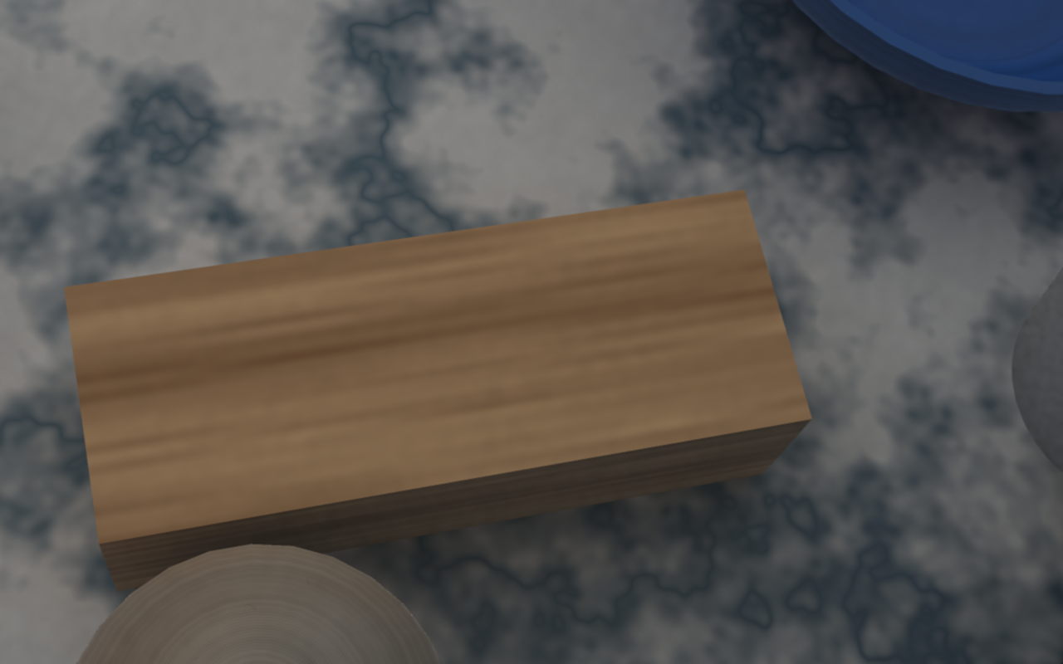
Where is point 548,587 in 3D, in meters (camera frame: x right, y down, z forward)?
(0.003, 0.051, 0.335)

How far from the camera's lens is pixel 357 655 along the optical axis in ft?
0.864

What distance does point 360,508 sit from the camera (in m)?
0.307

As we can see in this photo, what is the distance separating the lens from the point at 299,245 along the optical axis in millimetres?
356

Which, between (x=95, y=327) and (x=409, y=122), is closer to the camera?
(x=95, y=327)

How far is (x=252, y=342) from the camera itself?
309mm

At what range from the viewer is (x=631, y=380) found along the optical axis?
316mm

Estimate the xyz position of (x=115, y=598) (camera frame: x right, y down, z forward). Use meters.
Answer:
(-0.080, 0.051, 0.323)

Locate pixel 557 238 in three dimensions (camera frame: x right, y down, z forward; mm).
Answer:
(5, -18, 325)

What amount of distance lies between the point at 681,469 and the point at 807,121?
98mm

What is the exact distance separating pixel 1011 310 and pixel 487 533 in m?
0.130

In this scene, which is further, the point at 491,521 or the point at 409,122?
the point at 409,122

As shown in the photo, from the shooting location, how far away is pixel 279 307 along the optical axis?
1.024 feet

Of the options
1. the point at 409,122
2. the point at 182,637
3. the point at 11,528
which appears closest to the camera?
the point at 182,637

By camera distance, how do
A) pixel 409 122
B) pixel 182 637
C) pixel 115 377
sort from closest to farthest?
1. pixel 182 637
2. pixel 115 377
3. pixel 409 122

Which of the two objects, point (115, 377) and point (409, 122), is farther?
point (409, 122)

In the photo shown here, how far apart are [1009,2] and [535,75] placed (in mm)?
117

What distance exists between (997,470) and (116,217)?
19.5 centimetres

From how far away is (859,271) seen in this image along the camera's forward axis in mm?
372

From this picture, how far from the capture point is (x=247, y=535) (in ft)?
1.008

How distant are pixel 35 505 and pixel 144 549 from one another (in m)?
0.039

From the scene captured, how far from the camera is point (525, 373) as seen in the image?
1.030 feet

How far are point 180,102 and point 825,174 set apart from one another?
0.144m
